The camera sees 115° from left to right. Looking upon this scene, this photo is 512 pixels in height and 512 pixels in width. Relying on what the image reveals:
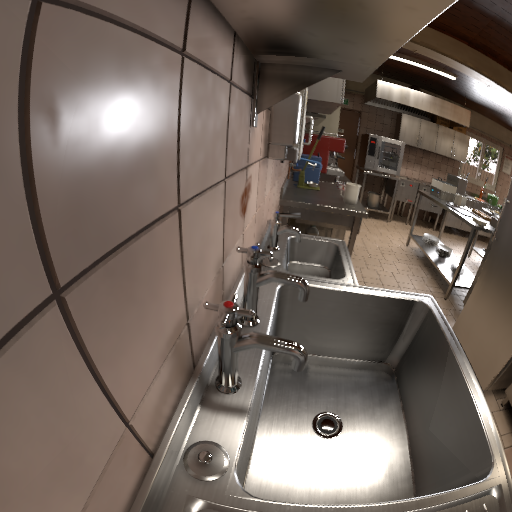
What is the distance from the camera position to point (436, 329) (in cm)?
58.3

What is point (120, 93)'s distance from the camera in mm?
131

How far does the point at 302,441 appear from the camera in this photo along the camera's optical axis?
54.8 centimetres

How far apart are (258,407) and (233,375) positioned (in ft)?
0.826

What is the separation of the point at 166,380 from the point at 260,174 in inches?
24.94

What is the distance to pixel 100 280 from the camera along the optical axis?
15.3 centimetres

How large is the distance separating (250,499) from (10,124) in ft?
1.422

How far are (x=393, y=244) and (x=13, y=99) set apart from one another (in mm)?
4019

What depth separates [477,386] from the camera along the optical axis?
37.0cm

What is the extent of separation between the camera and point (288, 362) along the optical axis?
2.639ft

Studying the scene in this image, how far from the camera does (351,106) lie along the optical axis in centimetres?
422.4

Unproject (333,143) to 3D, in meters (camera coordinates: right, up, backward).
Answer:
(0.769, 1.117, -2.292)

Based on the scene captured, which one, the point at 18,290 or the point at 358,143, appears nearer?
the point at 18,290

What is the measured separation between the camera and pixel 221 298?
50.8cm

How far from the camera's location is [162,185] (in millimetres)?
218

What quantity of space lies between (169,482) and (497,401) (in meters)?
2.182

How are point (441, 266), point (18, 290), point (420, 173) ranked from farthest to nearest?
1. point (420, 173)
2. point (441, 266)
3. point (18, 290)

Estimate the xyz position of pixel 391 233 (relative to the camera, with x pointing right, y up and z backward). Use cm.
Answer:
(227.5, 37.8, -387.2)

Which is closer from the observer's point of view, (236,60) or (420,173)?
(236,60)

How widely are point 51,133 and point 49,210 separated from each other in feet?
0.132

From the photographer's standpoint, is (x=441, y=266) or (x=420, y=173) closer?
(x=441, y=266)

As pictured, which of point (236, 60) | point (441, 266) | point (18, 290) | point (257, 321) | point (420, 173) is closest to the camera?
point (18, 290)

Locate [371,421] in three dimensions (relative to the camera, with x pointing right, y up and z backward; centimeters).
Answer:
(34.1, -48.8, -59.1)
